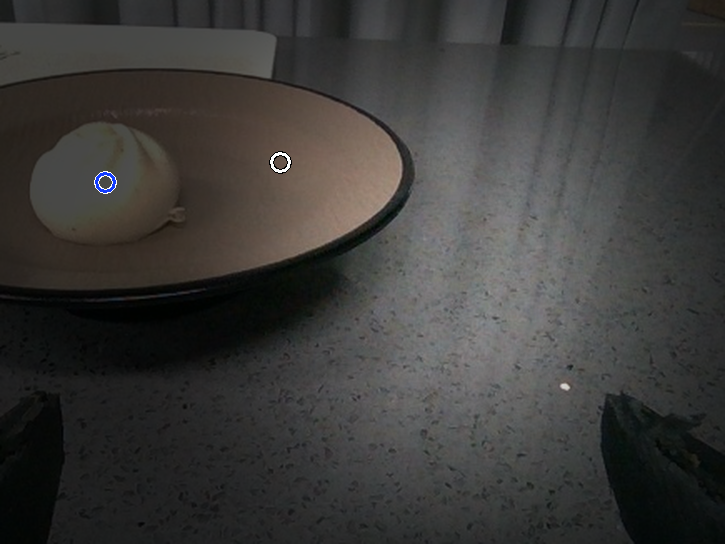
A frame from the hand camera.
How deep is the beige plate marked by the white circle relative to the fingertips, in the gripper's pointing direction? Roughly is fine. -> 22 centimetres.
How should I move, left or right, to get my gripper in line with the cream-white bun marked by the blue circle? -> Left.
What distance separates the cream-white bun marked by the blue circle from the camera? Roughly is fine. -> 24 centimetres.
